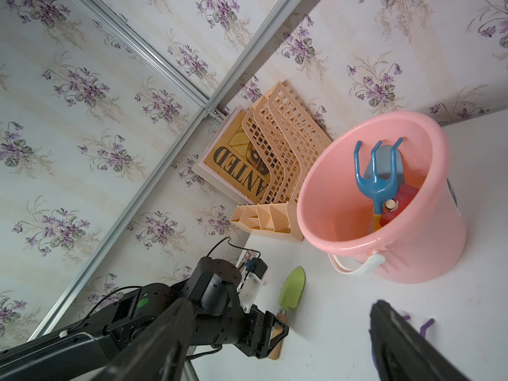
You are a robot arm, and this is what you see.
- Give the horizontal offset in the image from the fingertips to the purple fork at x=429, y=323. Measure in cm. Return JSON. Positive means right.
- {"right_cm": 20.7}
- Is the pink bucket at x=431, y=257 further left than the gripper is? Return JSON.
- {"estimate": false}
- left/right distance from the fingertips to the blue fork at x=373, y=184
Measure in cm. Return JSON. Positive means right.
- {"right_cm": 15.9}
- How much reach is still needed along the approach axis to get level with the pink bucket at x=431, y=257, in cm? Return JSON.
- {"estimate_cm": 15.4}
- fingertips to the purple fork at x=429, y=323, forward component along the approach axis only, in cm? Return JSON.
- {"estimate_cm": 12.4}
